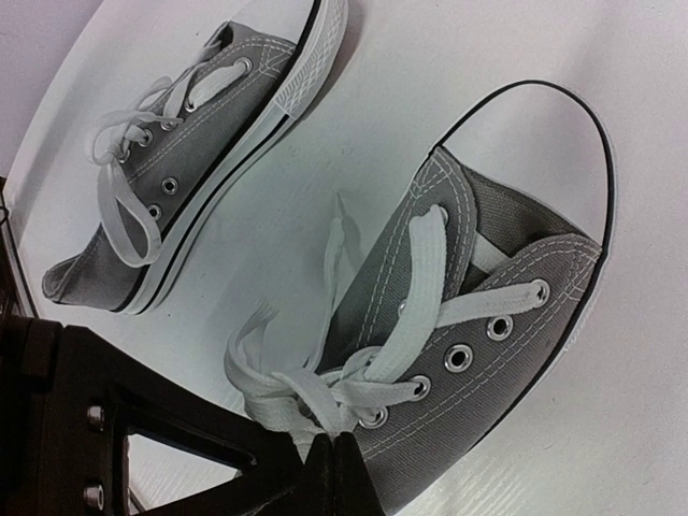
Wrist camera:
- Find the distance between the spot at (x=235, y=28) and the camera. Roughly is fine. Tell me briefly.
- Approximately 7 inches.
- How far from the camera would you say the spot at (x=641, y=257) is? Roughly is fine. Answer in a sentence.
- I'd say 5 inches.
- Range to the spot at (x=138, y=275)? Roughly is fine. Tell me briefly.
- Estimated at 8 inches.
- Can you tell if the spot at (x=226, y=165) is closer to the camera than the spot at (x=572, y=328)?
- No.
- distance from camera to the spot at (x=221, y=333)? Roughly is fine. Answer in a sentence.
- I'd estimate 8 inches.
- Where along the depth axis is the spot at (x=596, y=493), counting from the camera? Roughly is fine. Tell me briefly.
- Close to 5 inches.
